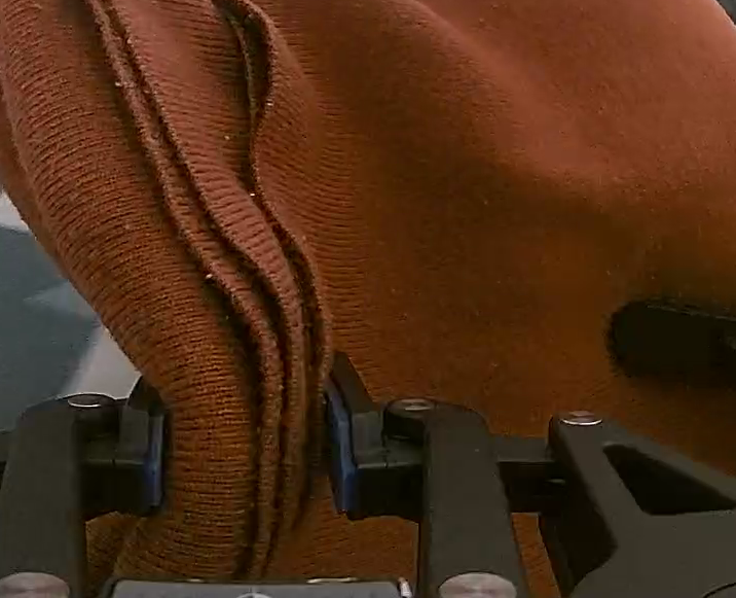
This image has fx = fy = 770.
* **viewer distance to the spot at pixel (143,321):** 11.9 cm
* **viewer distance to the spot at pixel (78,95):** 12.1 cm
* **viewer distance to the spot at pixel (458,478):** 8.9 cm
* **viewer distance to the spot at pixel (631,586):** 6.6 cm
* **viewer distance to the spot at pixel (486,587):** 6.8 cm
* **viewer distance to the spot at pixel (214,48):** 13.8 cm
